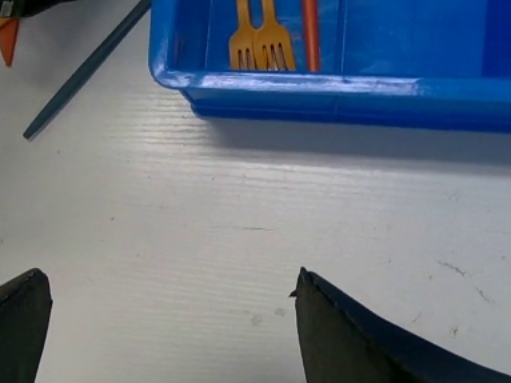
<question>The distance from the gripper fingertips to the blue tray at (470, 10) is what? (Unit: inches)</question>
<answer>10.3 in</answer>
<question>How much more forward travel do the fingers need to be level with the red stick at (314, 44)? (Unit: inches)</question>
<answer>7.7 in</answer>
<question>Where is the red stick at (314, 44) left-right relative to the gripper fingers, and how far? (Unit: inches)</question>
<answer>3.0 in right</answer>
